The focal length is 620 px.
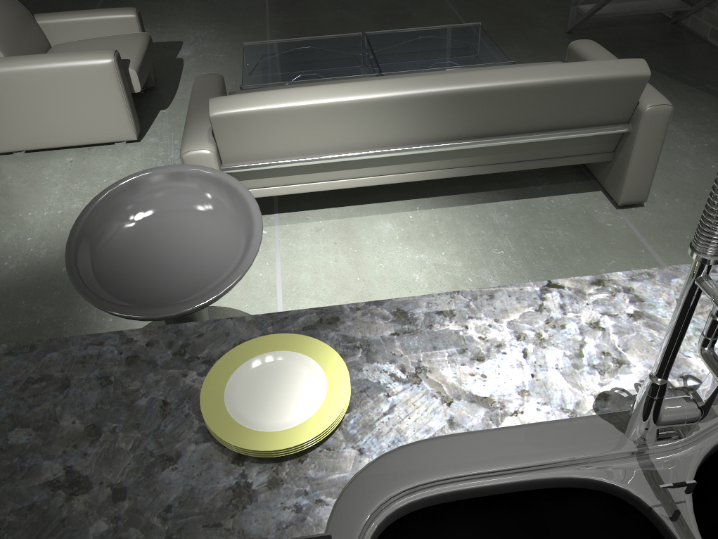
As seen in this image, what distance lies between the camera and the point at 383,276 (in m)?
2.66

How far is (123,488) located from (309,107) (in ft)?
6.14

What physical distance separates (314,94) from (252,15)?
3.59 meters

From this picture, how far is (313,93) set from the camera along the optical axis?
245 cm

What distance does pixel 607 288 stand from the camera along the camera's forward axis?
3.55 ft

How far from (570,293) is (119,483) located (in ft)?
2.51

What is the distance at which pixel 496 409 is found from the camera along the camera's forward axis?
35.1 inches

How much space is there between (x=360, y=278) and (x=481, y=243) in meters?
0.59

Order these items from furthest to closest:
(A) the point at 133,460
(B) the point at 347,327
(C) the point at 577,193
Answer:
(C) the point at 577,193 → (B) the point at 347,327 → (A) the point at 133,460

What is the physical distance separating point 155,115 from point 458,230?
7.35 feet

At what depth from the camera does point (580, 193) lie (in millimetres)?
3096

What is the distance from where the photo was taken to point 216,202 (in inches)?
62.3

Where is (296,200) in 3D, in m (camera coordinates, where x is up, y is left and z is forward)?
(0.35, 0.32, 3.16)

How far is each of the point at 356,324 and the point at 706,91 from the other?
3.85 metres

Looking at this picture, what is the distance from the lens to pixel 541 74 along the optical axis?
2.51 m

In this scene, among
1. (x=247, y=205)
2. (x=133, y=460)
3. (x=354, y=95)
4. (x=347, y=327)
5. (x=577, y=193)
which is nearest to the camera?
(x=133, y=460)

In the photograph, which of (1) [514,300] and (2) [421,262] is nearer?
(1) [514,300]

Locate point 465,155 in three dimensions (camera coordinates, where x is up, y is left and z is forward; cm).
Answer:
(51, -48, 279)

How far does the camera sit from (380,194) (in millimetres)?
3170

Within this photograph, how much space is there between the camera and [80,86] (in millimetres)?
3437

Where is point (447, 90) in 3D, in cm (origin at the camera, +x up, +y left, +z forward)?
(71, -35, 247)

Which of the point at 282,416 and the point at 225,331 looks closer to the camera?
the point at 282,416

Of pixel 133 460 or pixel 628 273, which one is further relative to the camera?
pixel 628 273
